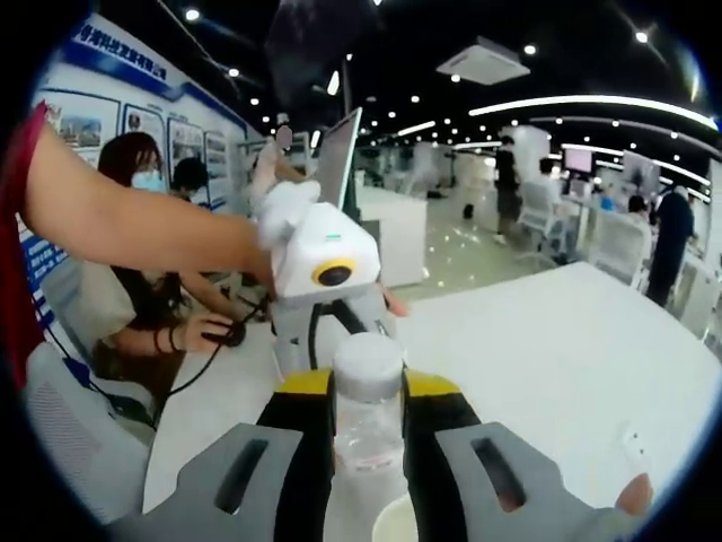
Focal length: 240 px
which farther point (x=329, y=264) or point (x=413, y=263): point (x=413, y=263)
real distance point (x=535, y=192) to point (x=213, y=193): 4.19 m
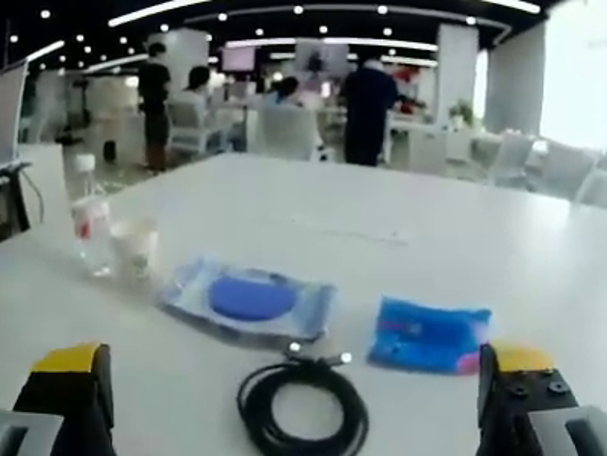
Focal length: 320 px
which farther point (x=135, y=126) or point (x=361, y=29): point (x=361, y=29)
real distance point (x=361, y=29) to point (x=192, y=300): 6.18 m
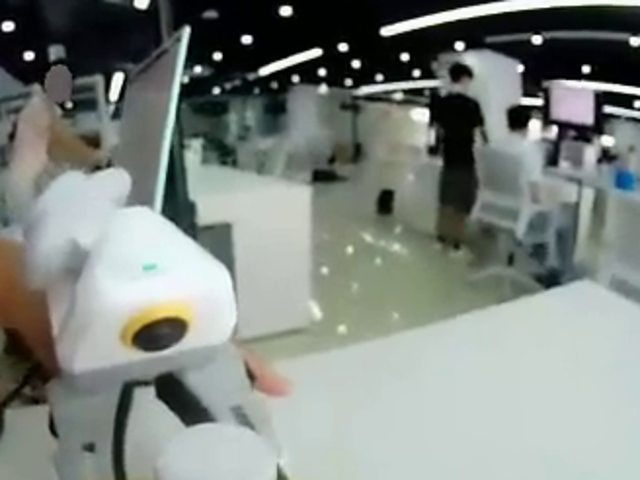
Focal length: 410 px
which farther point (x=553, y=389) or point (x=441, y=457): point (x=553, y=389)
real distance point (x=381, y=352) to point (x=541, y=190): 2.85 m
